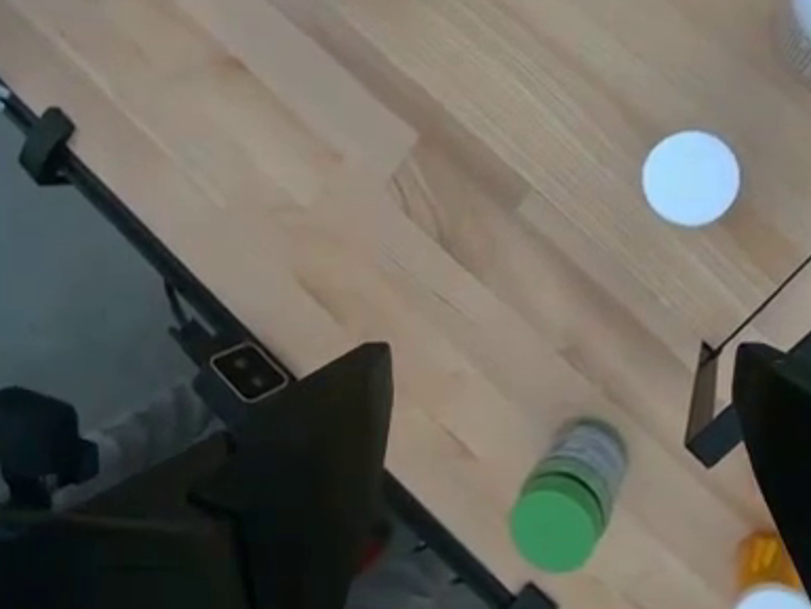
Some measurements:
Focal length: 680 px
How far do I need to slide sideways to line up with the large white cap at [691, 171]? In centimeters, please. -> Right: 6.3 cm
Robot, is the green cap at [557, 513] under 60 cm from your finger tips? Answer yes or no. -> Yes
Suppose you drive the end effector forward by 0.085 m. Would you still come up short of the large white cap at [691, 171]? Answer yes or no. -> Yes
